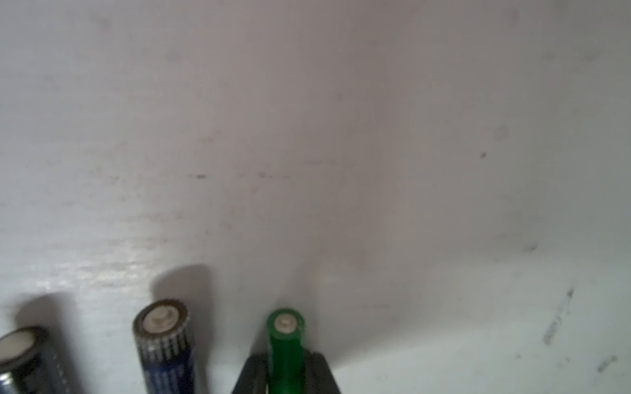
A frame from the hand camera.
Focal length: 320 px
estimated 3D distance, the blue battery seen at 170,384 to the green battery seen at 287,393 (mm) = 31
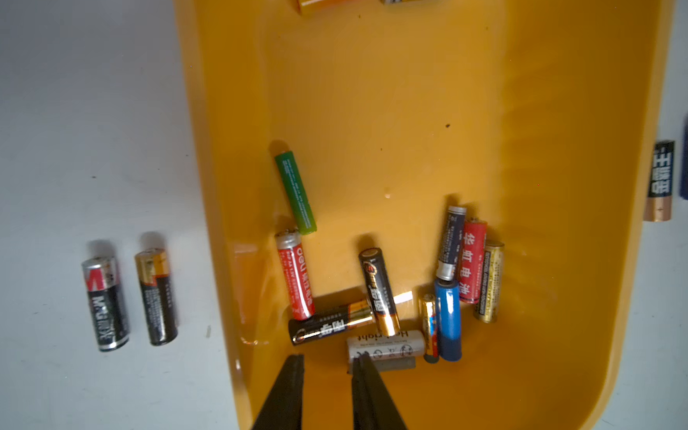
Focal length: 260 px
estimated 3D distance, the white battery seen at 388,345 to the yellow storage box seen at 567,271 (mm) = 100
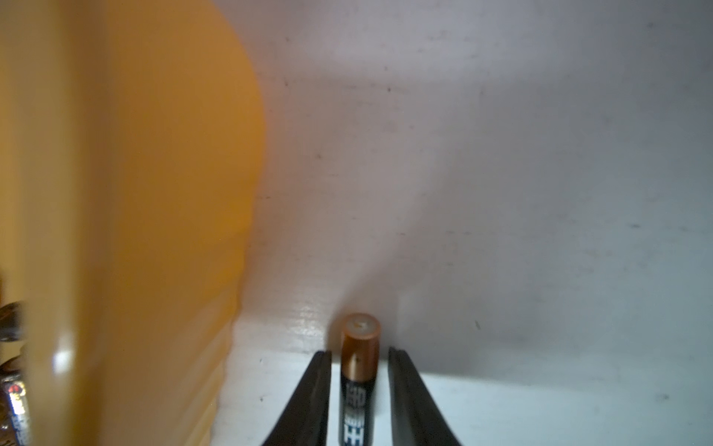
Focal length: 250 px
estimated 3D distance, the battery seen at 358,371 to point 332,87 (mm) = 86
